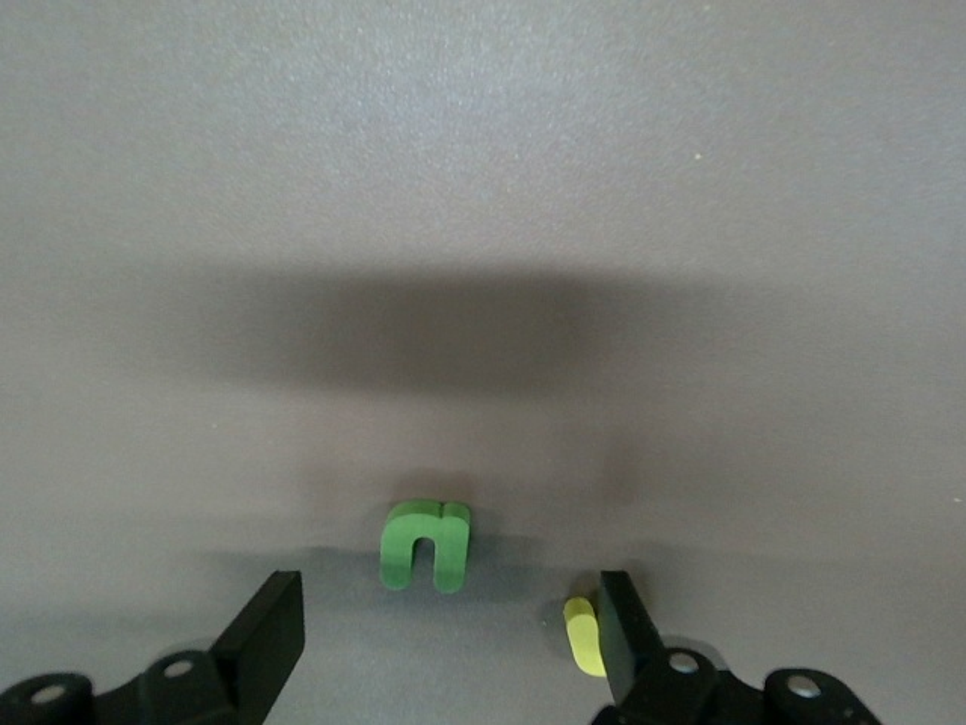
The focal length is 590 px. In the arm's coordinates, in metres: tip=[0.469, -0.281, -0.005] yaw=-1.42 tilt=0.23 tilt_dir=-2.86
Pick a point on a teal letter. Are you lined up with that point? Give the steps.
Teal letter: at (414, 520)
Where the gripper would land: (451, 585)
Error right in the image: about -0.008 m
Error up in the image: about 0.025 m
Image right, in the arm's axes = (cos(yaw), sin(yaw)) = (cos(-1.42), sin(-1.42)) = (0.150, -0.989)
Image up, in the arm's axes = (-sin(yaw), cos(yaw)) = (0.989, 0.150)
Move = error right * image right + error up * image up = -0.008 * (0.150, -0.989) + 0.025 * (0.989, 0.150) = (0.024, 0.012) m
Target = tip + move = (0.469, -0.281) + (0.024, 0.012) = (0.493, -0.269) m
Length of the move = sqrt(0.024^2 + 0.012^2) = 0.027 m
Lined up (within 0.02 m)? 0.027 >= 0.02, so no
